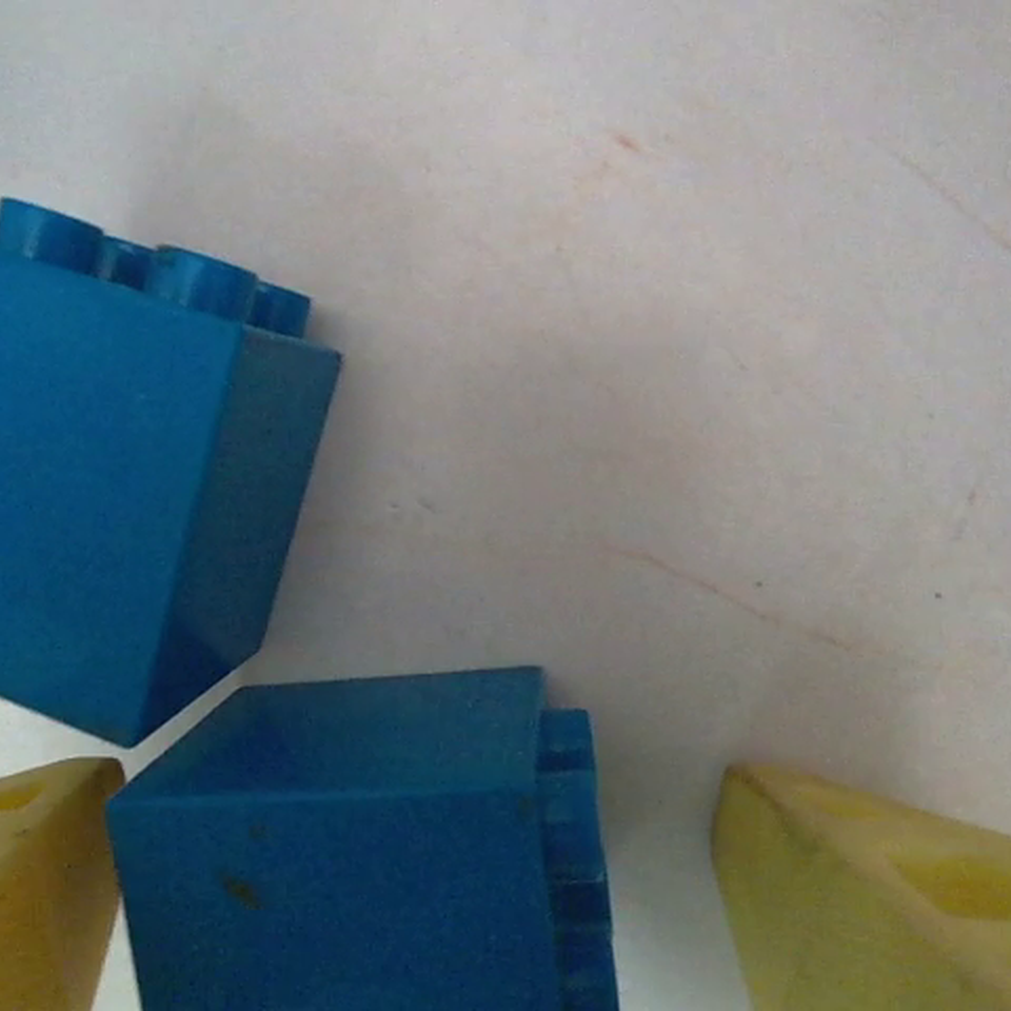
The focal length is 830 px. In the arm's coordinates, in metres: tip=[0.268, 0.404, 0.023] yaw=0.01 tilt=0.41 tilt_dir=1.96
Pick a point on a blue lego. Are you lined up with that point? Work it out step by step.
Blue lego: pixel (357, 864)
Spot straight below the gripper: (424, 801)
Error right in the image ≈ -0.002 m
Error up in the image ≈ 0.006 m (measured parallel to the ground, though from here the point appears below the landing spot)
Image right, in the arm's axes = (cos(yaw), sin(yaw)) = (cos(0.01), sin(0.01)) = (1.000, 0.010)
Image up, in the arm's axes = (-sin(yaw), cos(yaw)) = (-0.010, 1.000)
Move = error right · image right + error up · image up = -0.002 · (1.000, 0.010) + 0.006 · (-0.010, 1.000) = (-0.002, 0.006) m
New position = tip + move = (0.268, 0.404) + (-0.002, 0.006) = (0.266, 0.410) m
Distance to move = √((-0.002)² + 0.006²) = 0.006 m
Lined up (within 0.02 m)? 0.006 < 0.02, so yes
